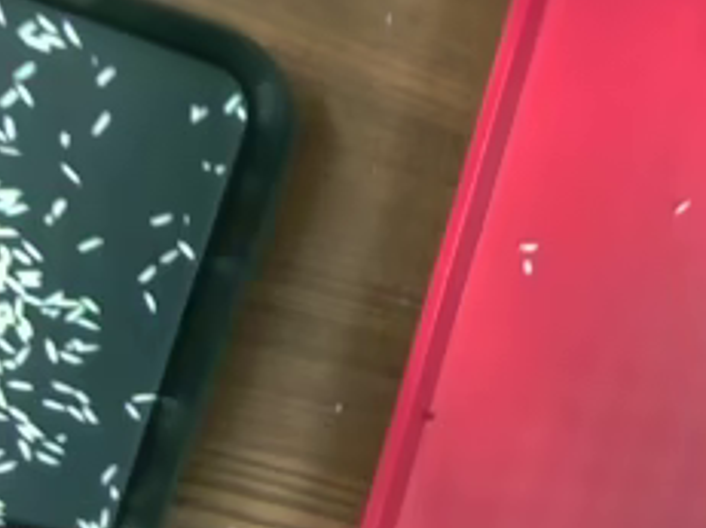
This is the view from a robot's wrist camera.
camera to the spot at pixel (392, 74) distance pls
30.6 centimeters

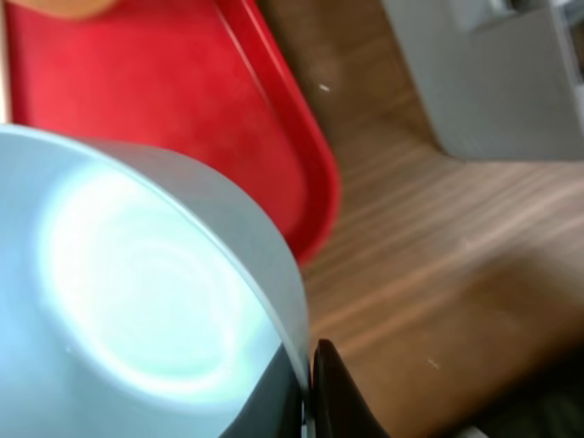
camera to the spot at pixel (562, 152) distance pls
15.7 centimeters

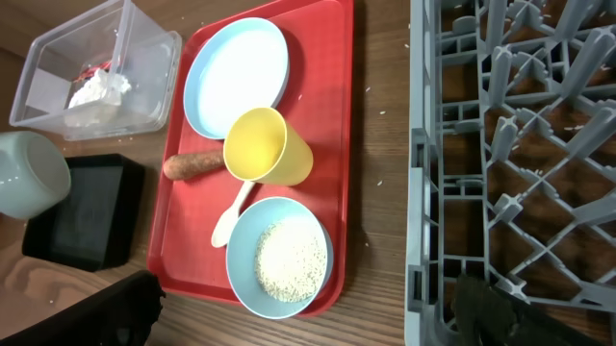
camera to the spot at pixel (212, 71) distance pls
48.4 centimeters

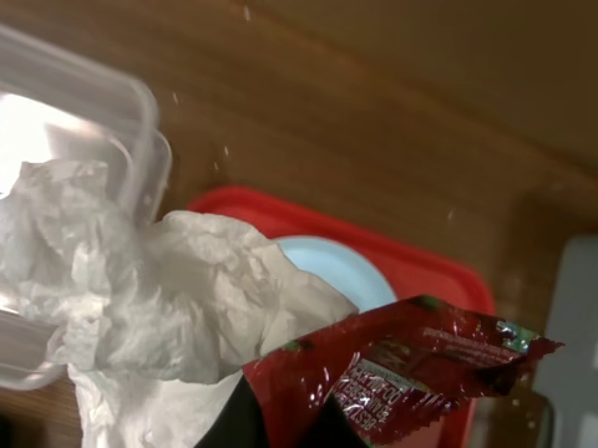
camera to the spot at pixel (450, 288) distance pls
37.8 centimeters

